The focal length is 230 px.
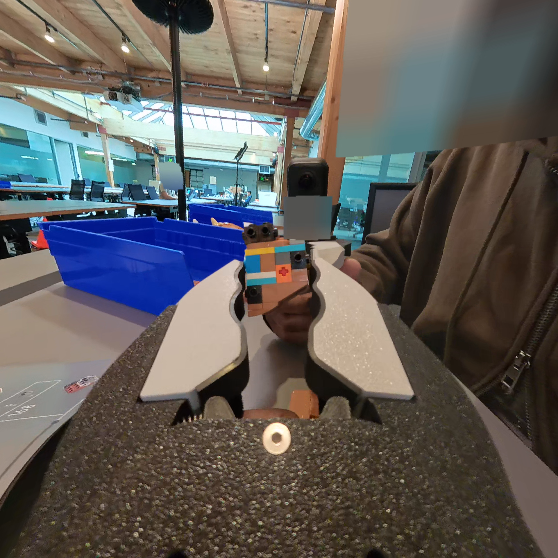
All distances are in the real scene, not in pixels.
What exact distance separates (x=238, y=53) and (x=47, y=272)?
5652 mm

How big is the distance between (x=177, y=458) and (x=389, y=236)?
41.9cm

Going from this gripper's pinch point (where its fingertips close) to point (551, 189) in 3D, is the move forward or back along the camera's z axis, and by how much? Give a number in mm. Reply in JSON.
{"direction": "forward", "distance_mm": 40}

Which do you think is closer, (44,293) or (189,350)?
(189,350)

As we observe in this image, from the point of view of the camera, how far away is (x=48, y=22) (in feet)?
12.025

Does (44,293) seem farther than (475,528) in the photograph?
Yes

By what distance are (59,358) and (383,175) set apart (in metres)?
5.414

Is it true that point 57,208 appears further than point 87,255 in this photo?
Yes

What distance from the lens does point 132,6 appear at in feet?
10.545

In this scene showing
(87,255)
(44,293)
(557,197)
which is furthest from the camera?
(44,293)

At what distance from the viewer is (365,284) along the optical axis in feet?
1.129

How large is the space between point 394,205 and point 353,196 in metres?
4.457

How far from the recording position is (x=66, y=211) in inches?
75.88

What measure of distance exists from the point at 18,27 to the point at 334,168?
6179 millimetres

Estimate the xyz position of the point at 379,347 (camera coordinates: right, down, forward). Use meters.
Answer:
(0.032, 0.022, 0.075)

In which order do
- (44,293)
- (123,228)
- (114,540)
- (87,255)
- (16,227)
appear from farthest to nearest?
(16,227), (123,228), (44,293), (87,255), (114,540)

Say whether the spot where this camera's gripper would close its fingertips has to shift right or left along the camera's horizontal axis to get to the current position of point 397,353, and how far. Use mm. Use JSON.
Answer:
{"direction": "right", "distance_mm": 38}

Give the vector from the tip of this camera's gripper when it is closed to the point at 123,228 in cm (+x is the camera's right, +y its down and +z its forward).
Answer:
(-30.8, -9.0, 32.0)

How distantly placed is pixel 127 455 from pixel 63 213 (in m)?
2.585

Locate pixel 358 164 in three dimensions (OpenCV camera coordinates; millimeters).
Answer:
(1690, -2417, 4960)

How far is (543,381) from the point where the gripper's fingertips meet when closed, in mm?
225

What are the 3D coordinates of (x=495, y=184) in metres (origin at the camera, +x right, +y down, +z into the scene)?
(0.220, -0.096, 0.237)

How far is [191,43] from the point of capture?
4113 mm

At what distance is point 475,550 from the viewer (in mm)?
37

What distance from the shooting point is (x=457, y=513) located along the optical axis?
4.0 centimetres

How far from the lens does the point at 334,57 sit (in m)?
1.517

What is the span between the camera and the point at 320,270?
0.374 feet
